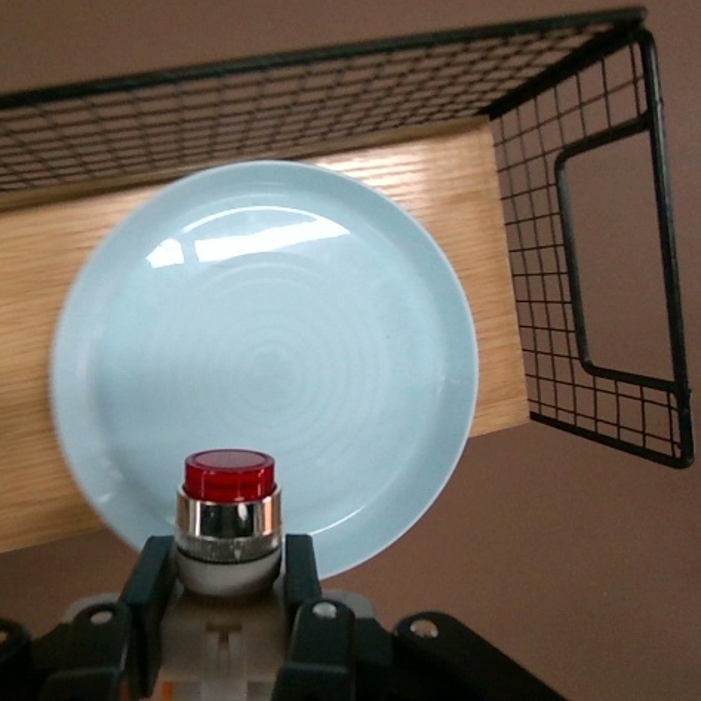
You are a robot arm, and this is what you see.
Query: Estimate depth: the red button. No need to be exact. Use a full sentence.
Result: The distance from the camera to the red button is 14 centimetres.
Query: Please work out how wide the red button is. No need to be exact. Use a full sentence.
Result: Measured across, the red button comes to 2 centimetres.
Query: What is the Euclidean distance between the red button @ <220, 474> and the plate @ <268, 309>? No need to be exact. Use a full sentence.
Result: The Euclidean distance from the red button @ <220, 474> to the plate @ <268, 309> measures 12 centimetres.
